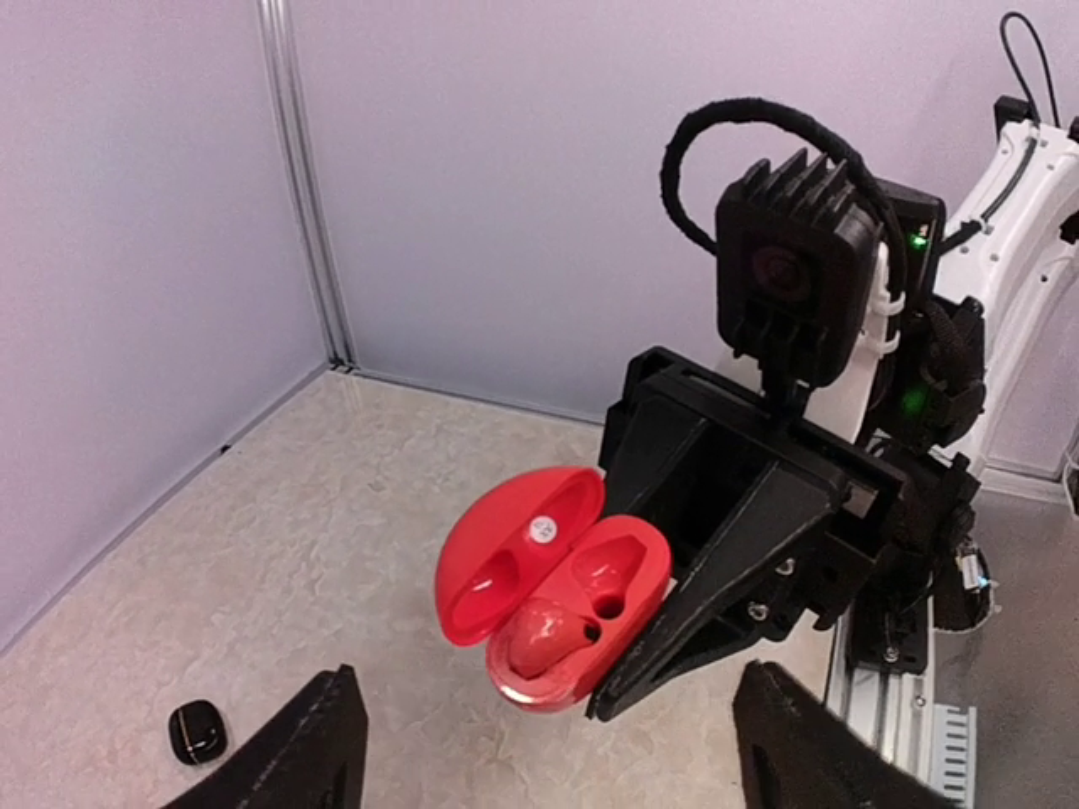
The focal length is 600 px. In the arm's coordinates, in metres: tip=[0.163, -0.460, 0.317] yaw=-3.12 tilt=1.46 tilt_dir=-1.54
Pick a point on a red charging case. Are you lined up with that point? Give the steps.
Red charging case: pixel (560, 585)
Going straight down, the gripper lands: below the image
Gap right in the image ~ 0.003 m
Gap up in the image ~ 0.027 m
Image right, in the arm's axes = (cos(yaw), sin(yaw)) = (cos(-3.12), sin(-3.12)) = (-1.000, -0.022)
Image up, in the arm's axes = (-sin(yaw), cos(yaw)) = (0.022, -1.000)
Move = gap right * image right + gap up * image up = 0.003 * (-1.000, -0.022) + 0.027 * (0.022, -1.000) = (-0.002, -0.027) m
Target = tip + move = (0.163, -0.460) + (-0.002, -0.027) = (0.161, -0.487) m
Distance to move = sqrt((-0.002)**2 + (-0.027)**2) = 0.027 m
Lined up (within 0.02 m)? 0.027 >= 0.02, so no
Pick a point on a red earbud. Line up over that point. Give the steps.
Red earbud: pixel (548, 631)
Going straight down, the gripper lands: below the image
Gap right in the image ~ -0.001 m
Gap up in the image ~ 0.016 m
Image right, in the arm's axes = (cos(yaw), sin(yaw)) = (cos(-3.12), sin(-3.12)) = (-1.000, -0.022)
Image up, in the arm's axes = (-sin(yaw), cos(yaw)) = (0.022, -1.000)
Move = gap right * image right + gap up * image up = -0.001 * (-1.000, -0.022) + 0.016 * (0.022, -1.000) = (0.001, -0.016) m
Target = tip + move = (0.163, -0.460) + (0.001, -0.016) = (0.164, -0.476) m
Distance to move = sqrt(0.001**2 + (-0.016)**2) = 0.016 m
Already lined up (within 0.02 m)? 0.016 < 0.02, so yes
